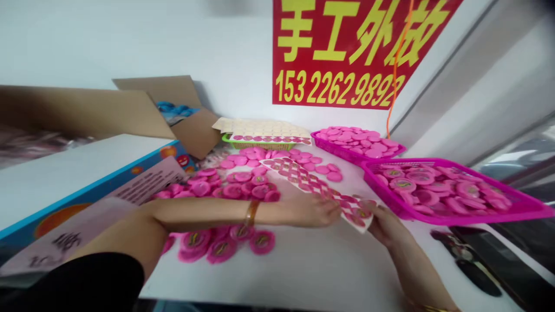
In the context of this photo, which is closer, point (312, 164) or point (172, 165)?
point (172, 165)

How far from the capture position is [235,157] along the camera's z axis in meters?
0.578

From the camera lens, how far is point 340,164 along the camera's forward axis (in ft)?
1.914

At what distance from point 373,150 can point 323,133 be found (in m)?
0.236

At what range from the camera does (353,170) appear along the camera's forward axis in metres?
0.552

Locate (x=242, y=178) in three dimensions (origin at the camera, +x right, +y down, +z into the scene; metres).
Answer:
(-0.128, 0.105, 0.457)

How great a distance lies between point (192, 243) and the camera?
274 millimetres

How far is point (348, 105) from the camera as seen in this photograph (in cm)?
69.9

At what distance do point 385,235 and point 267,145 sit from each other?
521mm

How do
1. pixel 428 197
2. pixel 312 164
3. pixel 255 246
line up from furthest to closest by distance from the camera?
pixel 312 164 → pixel 428 197 → pixel 255 246

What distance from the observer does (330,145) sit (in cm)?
62.4

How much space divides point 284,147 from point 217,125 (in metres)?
0.347

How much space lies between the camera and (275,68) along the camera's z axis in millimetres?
584

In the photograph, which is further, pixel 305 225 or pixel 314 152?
pixel 314 152

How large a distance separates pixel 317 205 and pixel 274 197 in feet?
0.620

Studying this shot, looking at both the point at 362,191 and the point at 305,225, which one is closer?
the point at 305,225

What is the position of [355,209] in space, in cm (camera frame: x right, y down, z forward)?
(16.9, 16.5, 30.9)

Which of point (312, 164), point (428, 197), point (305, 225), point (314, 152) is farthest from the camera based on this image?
point (314, 152)

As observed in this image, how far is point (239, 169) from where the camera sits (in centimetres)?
53.8

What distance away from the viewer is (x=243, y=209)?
0.802 ft

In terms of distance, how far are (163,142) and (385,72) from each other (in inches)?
37.05

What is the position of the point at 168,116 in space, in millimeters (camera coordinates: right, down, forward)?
(-398, -183, 483)

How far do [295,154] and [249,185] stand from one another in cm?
29.1
